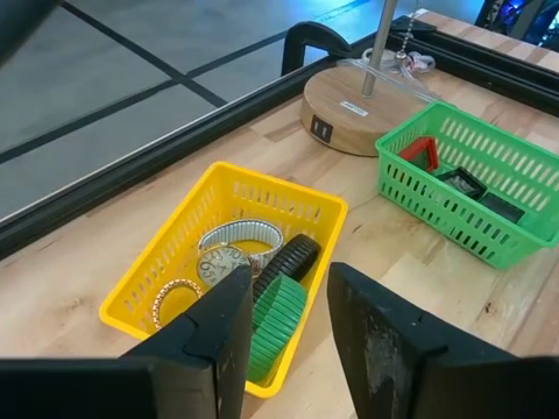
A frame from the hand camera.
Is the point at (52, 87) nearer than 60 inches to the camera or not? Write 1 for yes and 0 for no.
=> 0
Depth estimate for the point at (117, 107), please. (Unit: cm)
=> 190.0 centimetres
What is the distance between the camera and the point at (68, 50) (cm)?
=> 228.1 centimetres
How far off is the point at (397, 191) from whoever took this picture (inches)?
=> 13.5 inches
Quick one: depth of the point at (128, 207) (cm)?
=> 34.3 centimetres
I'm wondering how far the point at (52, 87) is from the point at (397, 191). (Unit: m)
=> 2.227 metres
